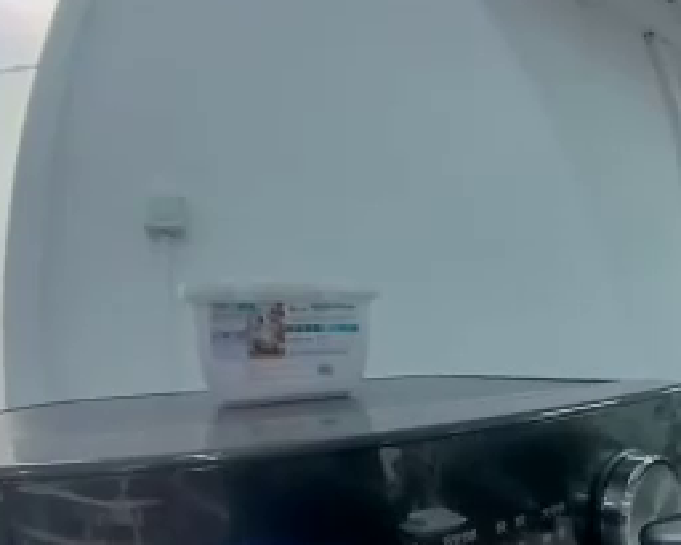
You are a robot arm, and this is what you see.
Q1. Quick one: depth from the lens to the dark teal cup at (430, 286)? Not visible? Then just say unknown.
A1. unknown

